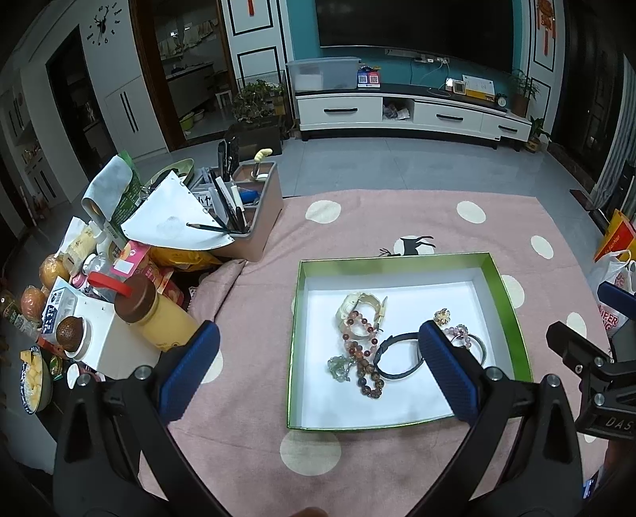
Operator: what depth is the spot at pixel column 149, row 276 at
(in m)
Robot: About 0.294 meters from the camera.
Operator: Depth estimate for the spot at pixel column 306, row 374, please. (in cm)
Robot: The depth is 28.2 centimeters.
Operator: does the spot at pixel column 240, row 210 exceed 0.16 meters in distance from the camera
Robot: yes
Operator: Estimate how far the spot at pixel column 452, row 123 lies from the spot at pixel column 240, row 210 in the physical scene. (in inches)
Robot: Estimated: 72.0 inches.
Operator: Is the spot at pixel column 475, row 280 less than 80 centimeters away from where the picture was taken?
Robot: yes
